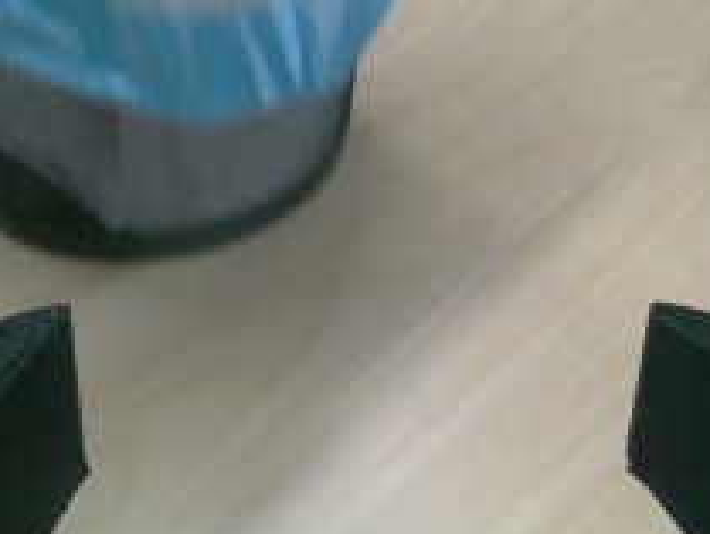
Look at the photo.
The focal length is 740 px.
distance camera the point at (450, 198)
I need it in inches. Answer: 13.1 in
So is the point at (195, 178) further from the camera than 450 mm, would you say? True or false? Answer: False
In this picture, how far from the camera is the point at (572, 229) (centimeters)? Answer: 32.4 cm
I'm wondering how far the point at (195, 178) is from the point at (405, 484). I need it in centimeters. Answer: 13.2 cm
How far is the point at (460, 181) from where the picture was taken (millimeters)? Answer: 341 mm
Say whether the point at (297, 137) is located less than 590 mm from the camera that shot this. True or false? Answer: True
